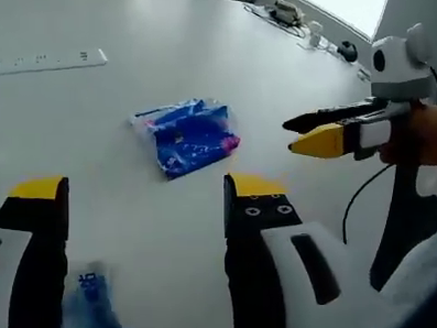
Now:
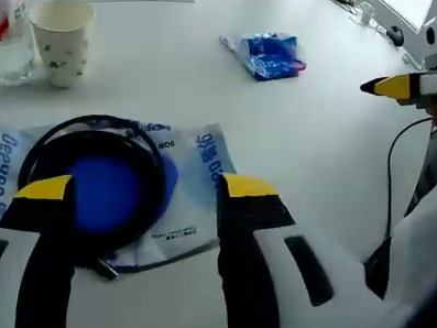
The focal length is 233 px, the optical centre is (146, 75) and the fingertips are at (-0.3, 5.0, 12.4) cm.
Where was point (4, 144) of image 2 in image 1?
out of view
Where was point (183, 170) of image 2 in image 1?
[68, 306]
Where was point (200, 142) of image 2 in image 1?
[84, 281]
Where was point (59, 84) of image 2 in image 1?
out of view
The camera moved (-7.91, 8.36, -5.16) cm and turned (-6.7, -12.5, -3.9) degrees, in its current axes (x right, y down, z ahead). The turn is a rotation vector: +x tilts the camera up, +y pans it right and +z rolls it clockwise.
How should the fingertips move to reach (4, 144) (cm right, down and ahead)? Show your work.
Same point in image 1: out of view, so can't triangulate
Depth ≈ 16.3 cm
Right of the camera ≈ -11.9 cm
Down from the camera ≈ 5.8 cm
From the fingertips = (right, down, depth) - fingertips = (-11.9, 5.8, 16.3) - (-0.3, 5.0, 12.4) = (-11.6, 0.8, 3.9) cm
If I closed now, would that point be between the fingertips? no
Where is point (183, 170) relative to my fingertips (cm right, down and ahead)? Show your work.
Same point in image 1: (68, 306)
Lens distortion: too large to triangulate
Depth ≈ 18.6 cm
Right of the camera ≈ 3.1 cm
Down from the camera ≈ 8.1 cm
From the fingertips = (right, down, depth) - fingertips = (3.1, 8.1, 18.6) - (-0.3, 5.0, 12.4) = (3.4, 3.1, 6.2) cm
If I closed now, would that point be between the fingertips? no
